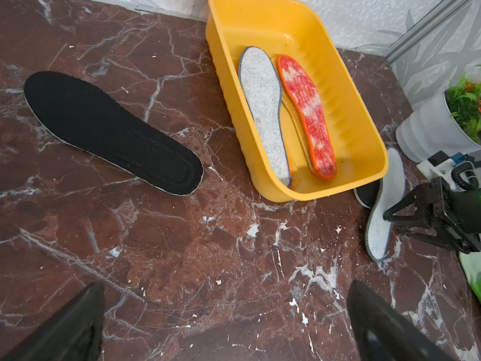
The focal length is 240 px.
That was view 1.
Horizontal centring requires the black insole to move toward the right.
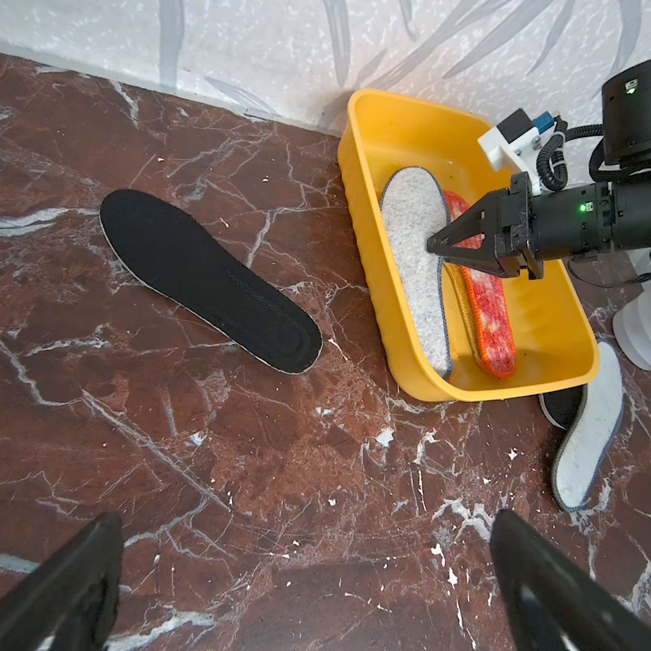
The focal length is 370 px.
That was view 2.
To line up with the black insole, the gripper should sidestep left.
